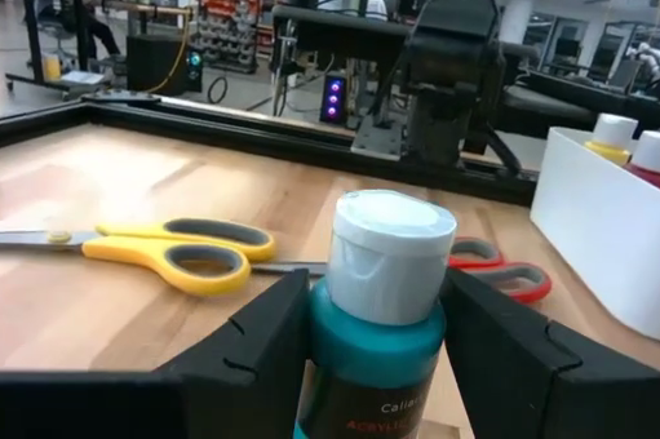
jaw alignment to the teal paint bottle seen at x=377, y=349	left by 2 mm, down by 0 mm
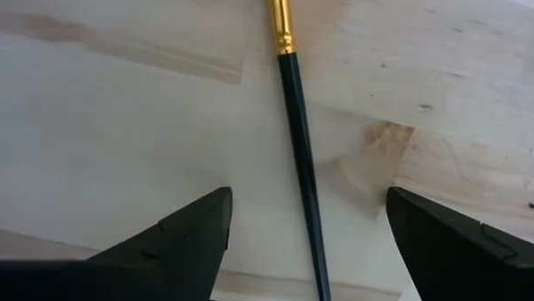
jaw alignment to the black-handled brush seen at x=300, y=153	left by 5 mm, up by 18 mm
